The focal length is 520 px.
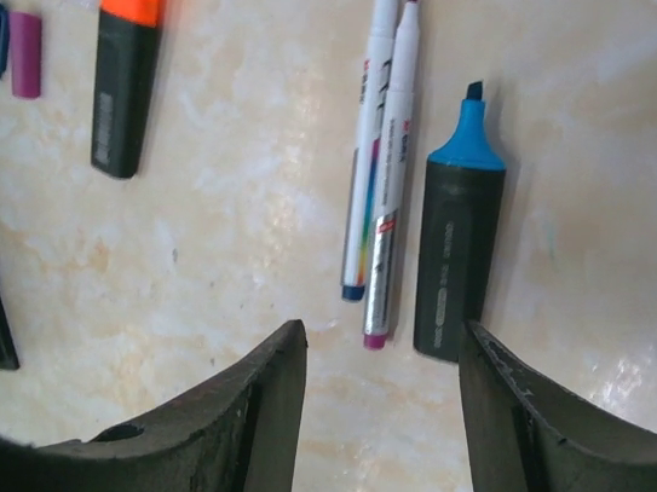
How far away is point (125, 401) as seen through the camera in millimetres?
317

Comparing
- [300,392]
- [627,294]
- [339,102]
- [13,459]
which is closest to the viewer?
[13,459]

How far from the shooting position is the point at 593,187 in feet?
0.533

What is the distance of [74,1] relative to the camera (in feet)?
0.839

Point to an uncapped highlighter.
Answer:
[457,254]

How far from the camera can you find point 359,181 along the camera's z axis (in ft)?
0.658

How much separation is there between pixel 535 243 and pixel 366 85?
0.084 meters

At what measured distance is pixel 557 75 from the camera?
16.2 cm

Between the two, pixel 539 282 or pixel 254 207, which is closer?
pixel 539 282

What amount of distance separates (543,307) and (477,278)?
0.027m

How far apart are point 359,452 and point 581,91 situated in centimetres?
17.6

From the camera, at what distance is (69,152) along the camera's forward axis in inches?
11.67

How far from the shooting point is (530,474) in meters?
0.070

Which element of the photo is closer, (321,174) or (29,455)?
(29,455)

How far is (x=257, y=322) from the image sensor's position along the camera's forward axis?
0.251 meters

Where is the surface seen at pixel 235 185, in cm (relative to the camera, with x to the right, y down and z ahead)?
(-4.1, -2.7, 24.2)

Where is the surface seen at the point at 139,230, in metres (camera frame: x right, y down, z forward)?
(-0.095, -0.008, 0.280)

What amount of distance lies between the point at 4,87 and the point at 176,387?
0.191 meters
